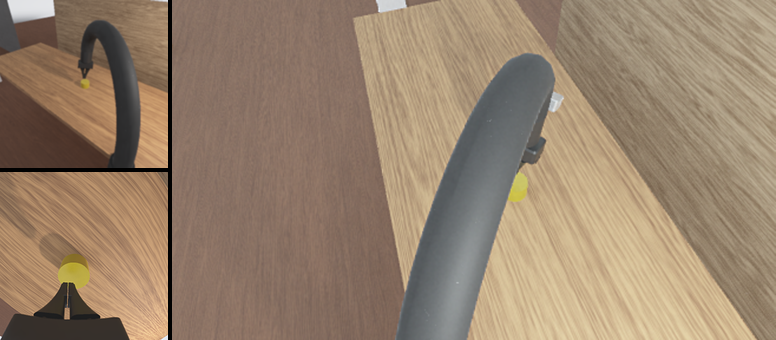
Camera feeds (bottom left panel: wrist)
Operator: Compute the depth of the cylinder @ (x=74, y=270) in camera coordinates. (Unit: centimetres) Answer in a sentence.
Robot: The cylinder @ (x=74, y=270) is at a depth of 16.0 cm.
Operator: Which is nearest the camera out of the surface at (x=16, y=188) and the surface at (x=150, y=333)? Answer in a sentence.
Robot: Looking at the surface at (x=16, y=188) and the surface at (x=150, y=333), what sits nearer the lens is the surface at (x=16, y=188).
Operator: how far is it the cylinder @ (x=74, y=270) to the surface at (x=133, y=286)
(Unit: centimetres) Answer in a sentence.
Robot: The estimated distance from the surface at (x=133, y=286) to the cylinder @ (x=74, y=270) is 16.1 cm.
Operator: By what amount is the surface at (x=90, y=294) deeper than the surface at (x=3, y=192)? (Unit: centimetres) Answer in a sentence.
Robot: The surface at (x=90, y=294) is farther from the camera than the surface at (x=3, y=192) by 9.6 cm.
